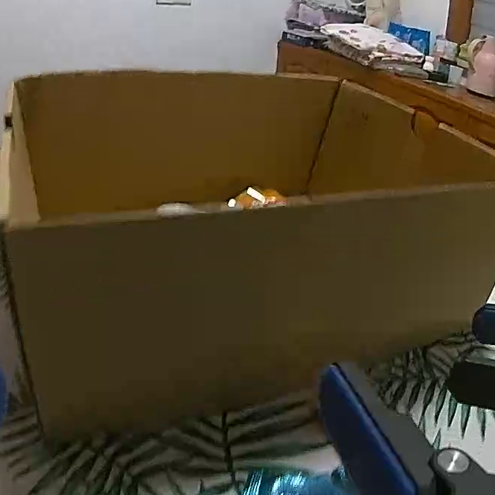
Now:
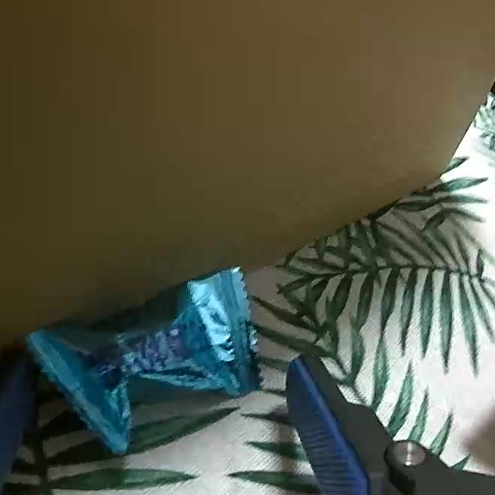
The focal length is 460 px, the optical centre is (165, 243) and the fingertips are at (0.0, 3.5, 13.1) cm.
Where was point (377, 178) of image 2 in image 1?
[425, 322]
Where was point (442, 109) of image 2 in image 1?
[465, 279]
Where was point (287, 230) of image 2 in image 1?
[362, 349]
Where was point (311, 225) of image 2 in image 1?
[384, 348]
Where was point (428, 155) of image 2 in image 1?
[460, 312]
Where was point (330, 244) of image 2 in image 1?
[395, 362]
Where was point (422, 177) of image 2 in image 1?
[458, 325]
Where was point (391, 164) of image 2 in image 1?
[433, 314]
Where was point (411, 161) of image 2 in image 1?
[447, 314]
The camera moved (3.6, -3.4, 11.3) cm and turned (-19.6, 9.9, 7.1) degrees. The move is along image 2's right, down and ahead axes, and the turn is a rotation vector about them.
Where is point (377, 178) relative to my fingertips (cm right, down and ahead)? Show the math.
Match in image 1: (425, 322)
Lens distortion: too large to triangulate
Depth ≈ 15.7 cm
Right of the camera ≈ 7.9 cm
Down from the camera ≈ -2.4 cm
From the fingertips = (right, down, depth) − fingertips = (7.9, -2.4, 15.7) − (0.0, 3.5, 13.1) = (7.9, -5.9, 2.6) cm
Between the fingers? no
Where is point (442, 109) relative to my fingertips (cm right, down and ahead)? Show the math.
Match in image 1: (465, 279)
Lens distortion: too large to triangulate
Depth ≈ 14.4 cm
Right of the camera ≈ 10.4 cm
Down from the camera ≈ -5.0 cm
From the fingertips = (right, down, depth) − fingertips = (10.4, -5.0, 14.4) − (0.0, 3.5, 13.1) = (10.4, -8.5, 1.3) cm
Between the fingers? no
